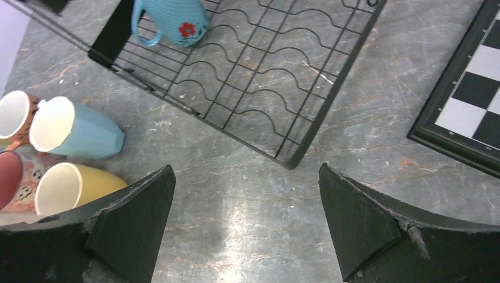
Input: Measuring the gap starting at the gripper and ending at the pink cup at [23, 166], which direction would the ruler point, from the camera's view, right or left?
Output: left
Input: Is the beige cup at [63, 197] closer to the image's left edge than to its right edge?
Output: yes
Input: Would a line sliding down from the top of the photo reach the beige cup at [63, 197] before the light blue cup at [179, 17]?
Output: no
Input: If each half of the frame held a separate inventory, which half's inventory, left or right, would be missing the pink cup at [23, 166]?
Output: right
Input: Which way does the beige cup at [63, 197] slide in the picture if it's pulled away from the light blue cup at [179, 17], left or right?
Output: left
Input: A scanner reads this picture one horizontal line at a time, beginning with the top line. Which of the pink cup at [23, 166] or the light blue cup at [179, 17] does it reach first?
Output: the light blue cup
